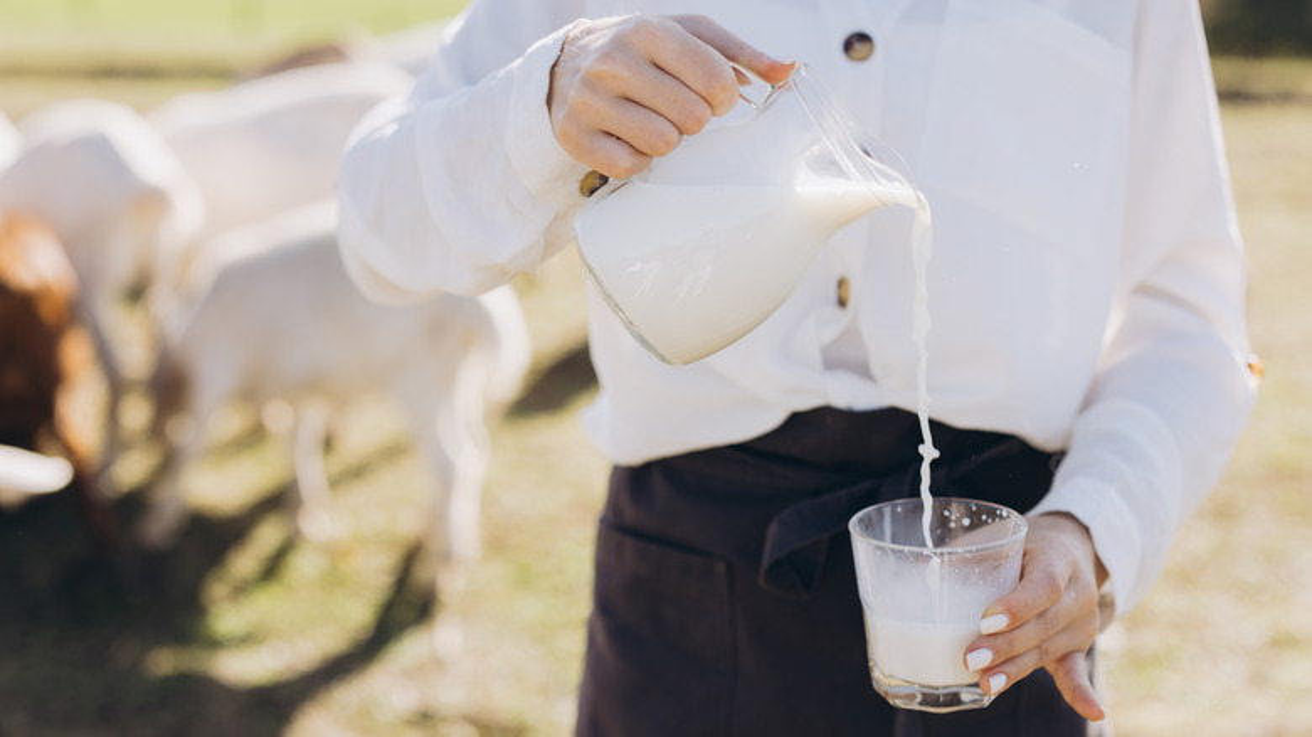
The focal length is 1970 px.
Question: Before I go further, how long is the drinking glass at (932, 593)?
Options: 51 mm | 92 mm | 167 mm
Answer: 92 mm

Question: Tell me the distance from the viewpoint to the drinking glass at (932, 593).
Options: 402 mm | 3737 mm | 1778 mm | 846 mm
Answer: 846 mm

